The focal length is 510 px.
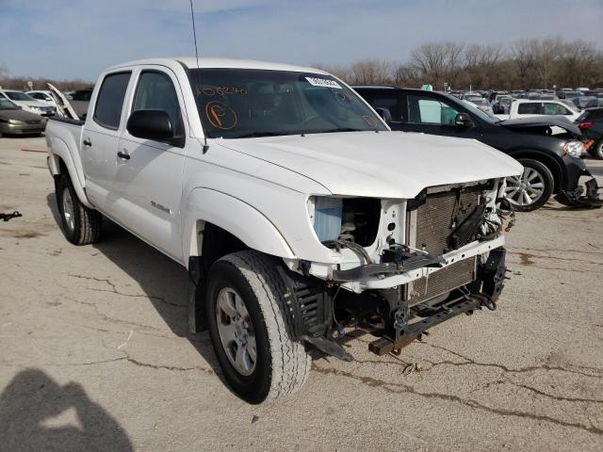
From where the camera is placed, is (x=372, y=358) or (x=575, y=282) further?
(x=575, y=282)

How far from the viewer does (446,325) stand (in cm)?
395

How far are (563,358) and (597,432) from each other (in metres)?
0.79

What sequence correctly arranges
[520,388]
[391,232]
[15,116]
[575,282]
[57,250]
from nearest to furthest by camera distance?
[391,232] < [520,388] < [575,282] < [57,250] < [15,116]

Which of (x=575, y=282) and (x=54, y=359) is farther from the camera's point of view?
(x=575, y=282)

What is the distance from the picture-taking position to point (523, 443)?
267 cm

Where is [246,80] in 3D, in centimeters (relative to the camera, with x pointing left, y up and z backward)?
(41, 108, -377)

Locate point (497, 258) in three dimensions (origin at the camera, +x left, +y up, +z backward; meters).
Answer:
(-1.26, -0.21, -3.29)

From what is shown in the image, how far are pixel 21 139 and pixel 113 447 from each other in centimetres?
1937

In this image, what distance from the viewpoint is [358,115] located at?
13.8 feet

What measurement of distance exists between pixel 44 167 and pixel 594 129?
14872 mm

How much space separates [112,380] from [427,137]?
2744 millimetres

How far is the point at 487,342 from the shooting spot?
12.1 ft

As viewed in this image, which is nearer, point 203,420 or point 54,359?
point 203,420

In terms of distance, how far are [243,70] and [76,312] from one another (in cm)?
241

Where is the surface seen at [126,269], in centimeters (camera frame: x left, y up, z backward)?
(179, -45, -523)

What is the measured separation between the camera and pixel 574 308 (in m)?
4.24

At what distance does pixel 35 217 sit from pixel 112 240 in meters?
1.99

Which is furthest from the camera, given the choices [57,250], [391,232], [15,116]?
[15,116]

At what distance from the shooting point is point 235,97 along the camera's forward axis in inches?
141

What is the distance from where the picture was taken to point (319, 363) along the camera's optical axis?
11.3 ft

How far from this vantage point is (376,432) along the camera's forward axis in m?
2.76

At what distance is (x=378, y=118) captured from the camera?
14.5 ft
